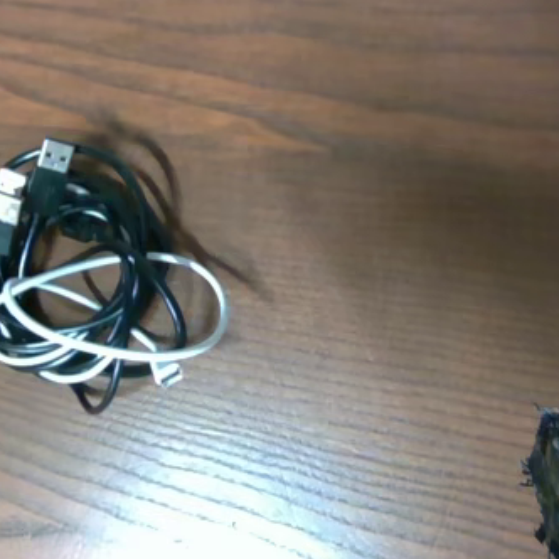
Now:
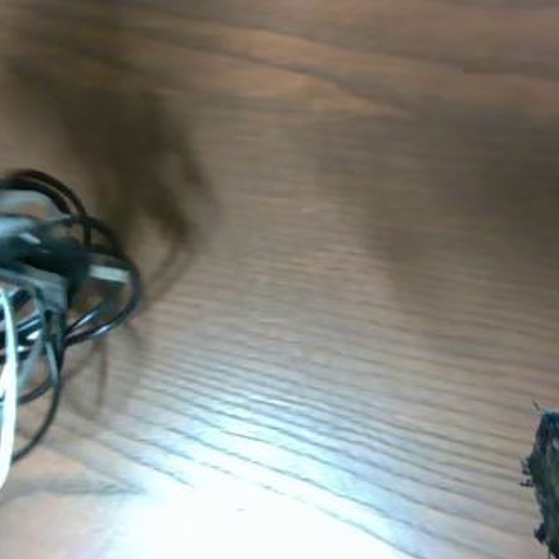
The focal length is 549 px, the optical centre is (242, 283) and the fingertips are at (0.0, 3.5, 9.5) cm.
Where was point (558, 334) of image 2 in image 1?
[469, 355]
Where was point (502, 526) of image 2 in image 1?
[427, 541]
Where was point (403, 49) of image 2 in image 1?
[317, 89]
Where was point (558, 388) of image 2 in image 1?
[470, 406]
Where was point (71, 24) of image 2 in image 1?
[0, 62]
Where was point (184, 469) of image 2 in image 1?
[121, 504]
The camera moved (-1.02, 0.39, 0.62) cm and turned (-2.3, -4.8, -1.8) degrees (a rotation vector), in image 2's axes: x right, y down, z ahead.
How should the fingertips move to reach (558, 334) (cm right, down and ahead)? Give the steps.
In image 1: (469, 355)
Lens distortion: small
With the camera's turn undone = (469, 355) rotated by (2.3, 4.8, 1.8) degrees = (522, 343)
Shift in x = 522 - 558 = -36 px
Pixels from centre = 522 - 242 = 280 px
Depth = (focal length × move right - pixels from centre × move ahead) / shift = (549 × (-1.02) - 280 × 0.62) / (-36) = (-559.98 - 173.6) / (-36) = -733.58 / (-36) = 20.4 cm
Right of the camera ≈ 11.9 cm
Down from the camera ≈ 1.9 cm
Offset = (right, down, depth) - fingertips = (11.9, 1.9, 20.4) - (0.0, 3.5, 9.5) = (11.9, -1.6, 10.9) cm
Is that point where the fingertips would close? no
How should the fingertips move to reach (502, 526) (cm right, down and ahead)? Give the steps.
In image 1: (427, 541)
Lens distortion: small
With the camera's turn undone = (427, 541) rotated by (2.3, 4.8, 1.8) degrees = (468, 529)
Shift in x = 468 - 502 = -34 px
Pixels from centre = 468 - 242 = 226 px
Depth = (focal length × move right - pixels from centre × move ahead) / shift = (549 × (-1.02) - 226 × 0.62) / (-34) = (-559.98 - 140.12) / (-34) = -700.1 / (-34) = 20.6 cm
Right of the camera ≈ 9.9 cm
Down from the camera ≈ 9.2 cm
Offset = (right, down, depth) - fingertips = (9.9, 9.2, 20.6) - (0.0, 3.5, 9.5) = (9.9, 5.7, 11.1) cm
Is that point where the fingertips would close? no
